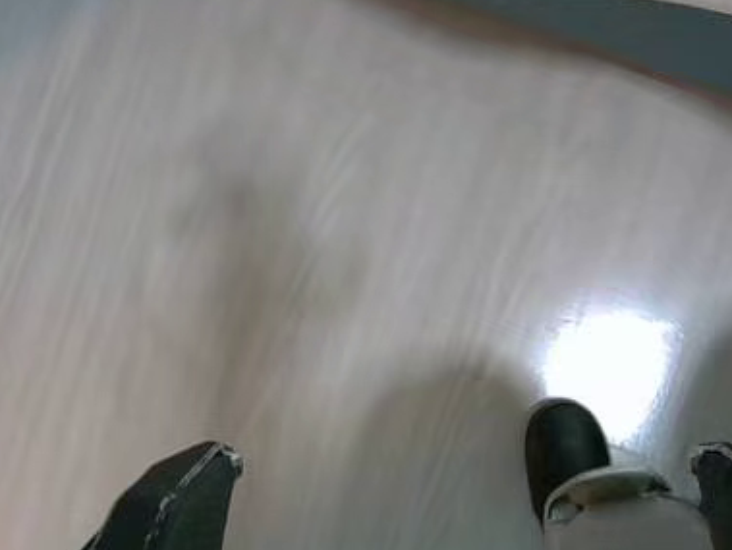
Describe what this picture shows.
A blurry view down onto a pale, streaked surface with a bright glare spot, dark gripper fingers and a black-tipped, pale object at the bottom, and a blue-grey strip at the top right.
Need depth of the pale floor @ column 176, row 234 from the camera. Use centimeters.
70 centimeters
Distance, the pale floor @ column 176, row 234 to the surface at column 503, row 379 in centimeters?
31 centimeters
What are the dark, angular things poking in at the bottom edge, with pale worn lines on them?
They look like the fingers of the gripper that the camera is mounted on.
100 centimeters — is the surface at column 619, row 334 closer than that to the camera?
Yes
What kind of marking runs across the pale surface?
Faint, slanting streaks like wood grain
